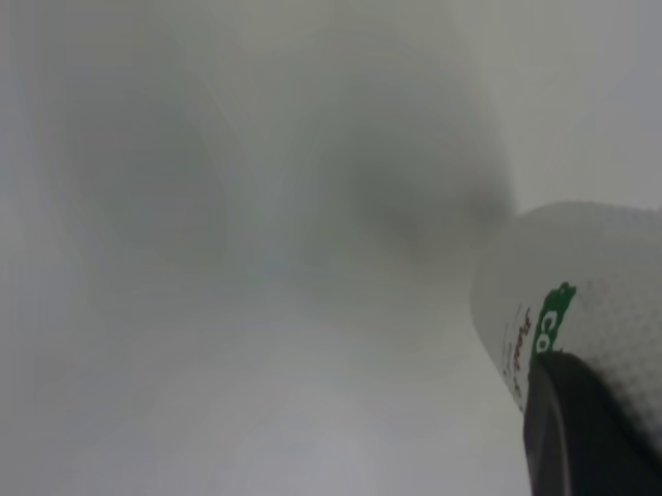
quick q: point 154,482 under 57 centimetres from the cam?
1. No
2. Yes
2
quick q: point 443,383 under 20 centimetres from the cam?
1. No
2. Yes
1
quick q: point 169,155 under 10 centimetres from the cam?
1. Yes
2. No
2
quick q: point 331,474 under 50 centimetres from the cam?
1. No
2. Yes
2
quick q: point 162,396 under 40 centimetres from the cam?
1. Yes
2. No
1
quick q: point 153,207 under 10 centimetres from the cam?
1. Yes
2. No
2
What distance is point 192,244 from the camera at?
1. 23 centimetres
2. 11 centimetres
1
what's the real distance point 162,396 to point 169,155
1. 9 centimetres
2. 39 centimetres
3. 19 centimetres
4. 82 centimetres
1
